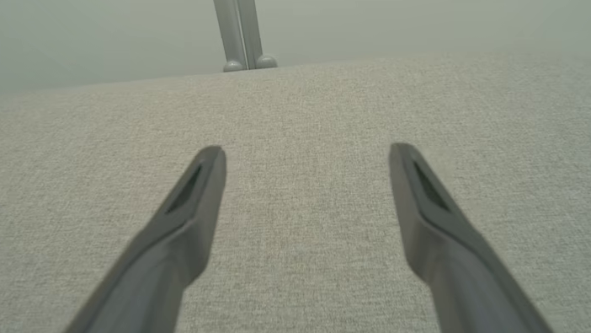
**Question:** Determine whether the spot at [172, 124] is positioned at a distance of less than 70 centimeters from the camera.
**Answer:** yes

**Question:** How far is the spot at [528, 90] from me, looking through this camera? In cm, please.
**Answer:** approx. 37.3 centimeters

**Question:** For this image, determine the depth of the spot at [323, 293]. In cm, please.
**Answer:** approx. 22.5 centimeters

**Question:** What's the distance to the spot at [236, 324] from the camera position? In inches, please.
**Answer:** approx. 8.5 inches

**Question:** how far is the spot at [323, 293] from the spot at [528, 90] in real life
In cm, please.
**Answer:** approx. 28.1 centimeters

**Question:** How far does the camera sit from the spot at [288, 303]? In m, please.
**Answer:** approx. 0.223 meters

